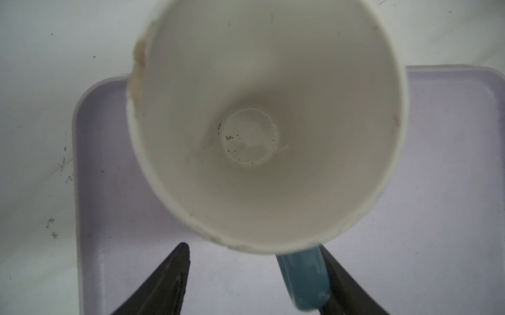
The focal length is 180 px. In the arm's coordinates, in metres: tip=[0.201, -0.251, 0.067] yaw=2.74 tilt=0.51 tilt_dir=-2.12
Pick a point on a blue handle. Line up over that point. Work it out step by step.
Blue handle: pixel (303, 275)
Going straight down, the gripper lands at: (242, 219)
Error right in the picture ≈ 0.018 m
Error up in the picture ≈ 0.007 m (measured in the arm's xy plane; from this camera angle, the point appears below the landing spot)
Picture right, in the arm's axes = (cos(yaw), sin(yaw)) = (cos(2.74), sin(2.74)) = (-0.920, 0.391)
Picture up, in the arm's axes = (-sin(yaw), cos(yaw)) = (-0.391, -0.920)
Move = error right · picture right + error up · picture up = 0.018 · (-0.920, 0.391) + 0.007 · (-0.391, -0.920) = (-0.019, 0.001) m
Target = tip + move = (0.201, -0.251) + (-0.019, 0.001) = (0.182, -0.250) m
Length of the move = √((-0.019)² + 0.001²) = 0.019 m
Already lined up (within 0.02 m)? 0.019 < 0.02, so yes
